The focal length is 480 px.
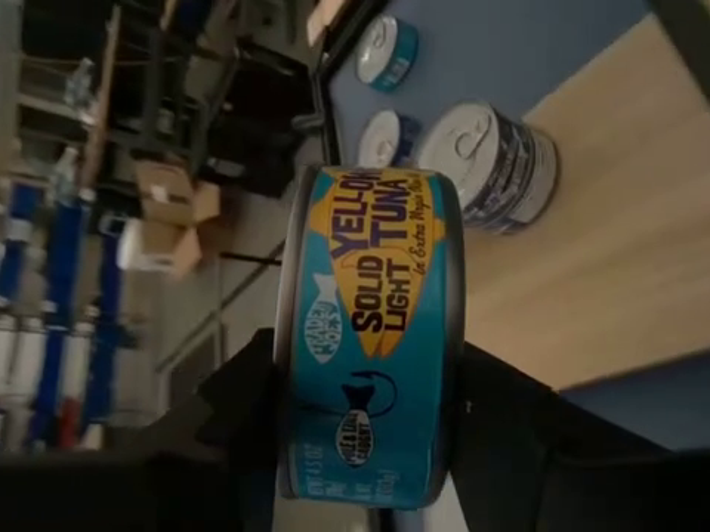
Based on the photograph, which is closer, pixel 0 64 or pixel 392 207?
pixel 392 207

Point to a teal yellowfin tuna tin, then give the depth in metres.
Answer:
(366, 333), 0.087 metres

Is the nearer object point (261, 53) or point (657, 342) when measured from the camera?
point (657, 342)

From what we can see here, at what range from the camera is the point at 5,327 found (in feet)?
13.892

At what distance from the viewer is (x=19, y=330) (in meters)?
4.304

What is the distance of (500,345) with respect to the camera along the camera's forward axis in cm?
35.7

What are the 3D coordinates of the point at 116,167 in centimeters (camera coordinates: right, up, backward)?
(-181.2, 74.5, -351.5)

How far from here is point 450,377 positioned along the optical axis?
87mm

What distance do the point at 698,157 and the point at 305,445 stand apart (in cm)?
28.4

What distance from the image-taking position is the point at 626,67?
31.2 centimetres

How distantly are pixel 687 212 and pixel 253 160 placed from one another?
8.459ft

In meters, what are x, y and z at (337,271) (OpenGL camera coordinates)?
(-0.003, -0.001, -0.088)

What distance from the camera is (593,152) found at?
32.2cm

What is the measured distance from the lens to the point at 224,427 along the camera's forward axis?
6.1 centimetres

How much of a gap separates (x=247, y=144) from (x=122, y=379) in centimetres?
306.2

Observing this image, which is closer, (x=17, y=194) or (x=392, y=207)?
(x=392, y=207)

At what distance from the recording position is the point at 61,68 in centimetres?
415.6

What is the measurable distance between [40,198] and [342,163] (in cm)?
501.3
